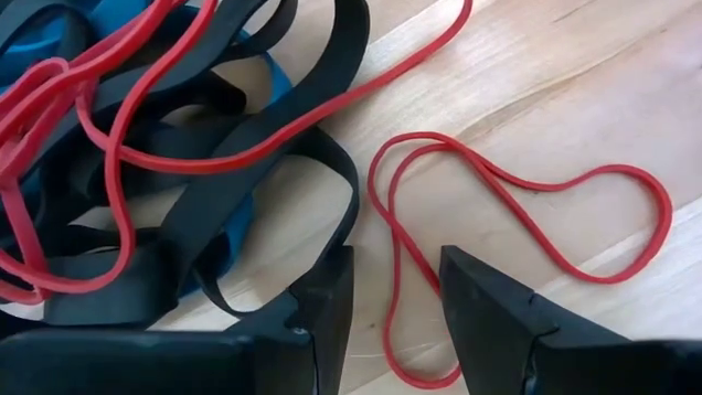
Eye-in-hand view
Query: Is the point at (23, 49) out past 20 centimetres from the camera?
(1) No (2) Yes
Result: 1
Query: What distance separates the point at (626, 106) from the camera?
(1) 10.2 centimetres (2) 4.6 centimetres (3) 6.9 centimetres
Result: 1
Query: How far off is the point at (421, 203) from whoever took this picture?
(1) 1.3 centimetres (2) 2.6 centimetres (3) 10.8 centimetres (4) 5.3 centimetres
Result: 3
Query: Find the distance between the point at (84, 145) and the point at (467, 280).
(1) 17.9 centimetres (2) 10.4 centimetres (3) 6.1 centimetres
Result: 2
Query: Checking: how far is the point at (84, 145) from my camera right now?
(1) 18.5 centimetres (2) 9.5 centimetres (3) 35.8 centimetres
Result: 2
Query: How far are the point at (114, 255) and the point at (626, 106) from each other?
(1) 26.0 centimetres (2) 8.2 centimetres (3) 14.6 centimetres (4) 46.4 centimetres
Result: 3
